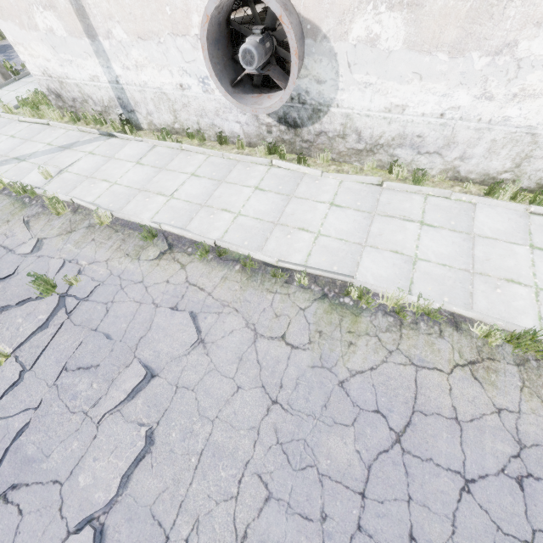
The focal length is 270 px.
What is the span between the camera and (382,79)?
18.4 feet

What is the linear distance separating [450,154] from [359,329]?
4.72 metres

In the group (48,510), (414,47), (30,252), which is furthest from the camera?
(30,252)

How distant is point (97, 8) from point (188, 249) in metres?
6.63

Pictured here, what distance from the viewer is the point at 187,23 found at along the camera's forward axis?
20.5 ft

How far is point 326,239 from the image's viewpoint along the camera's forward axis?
586 centimetres

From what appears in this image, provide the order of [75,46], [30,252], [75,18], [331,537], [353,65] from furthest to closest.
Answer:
[75,46] > [75,18] > [30,252] > [353,65] > [331,537]

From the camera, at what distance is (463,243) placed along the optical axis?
549 cm

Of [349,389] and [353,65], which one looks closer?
[349,389]

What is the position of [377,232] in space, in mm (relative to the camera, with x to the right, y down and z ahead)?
(2292, -831, 5844)

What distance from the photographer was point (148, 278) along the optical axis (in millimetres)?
5641

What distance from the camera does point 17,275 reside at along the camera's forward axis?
6.00 metres

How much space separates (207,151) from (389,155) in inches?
199

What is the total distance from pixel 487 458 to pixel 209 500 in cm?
363

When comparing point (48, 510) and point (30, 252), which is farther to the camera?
point (30, 252)

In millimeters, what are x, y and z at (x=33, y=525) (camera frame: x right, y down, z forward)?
(-3061, 3268, 3492)

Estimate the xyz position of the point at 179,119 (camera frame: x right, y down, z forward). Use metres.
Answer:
(-2.86, -4.73, 8.44)

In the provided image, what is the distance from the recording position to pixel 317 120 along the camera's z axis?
6.78 m

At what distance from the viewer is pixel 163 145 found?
28.3 ft

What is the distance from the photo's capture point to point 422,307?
460 cm

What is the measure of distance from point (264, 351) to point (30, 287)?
16.9 ft

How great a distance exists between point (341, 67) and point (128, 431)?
774cm

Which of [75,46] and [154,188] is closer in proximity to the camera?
[154,188]
